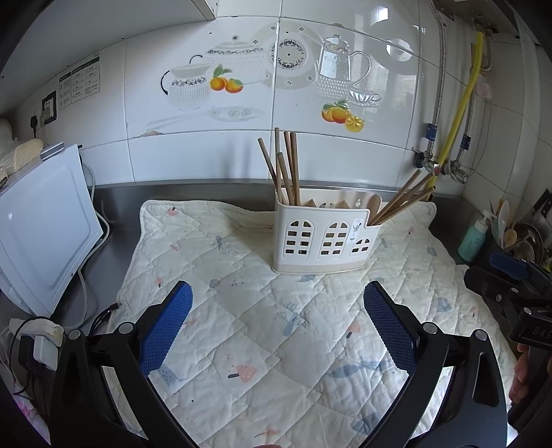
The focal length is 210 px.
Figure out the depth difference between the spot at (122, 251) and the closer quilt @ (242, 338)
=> 0.128 metres
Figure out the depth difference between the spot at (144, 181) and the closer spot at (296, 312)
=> 0.112 metres
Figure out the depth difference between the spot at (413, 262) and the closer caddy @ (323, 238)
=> 0.078 metres
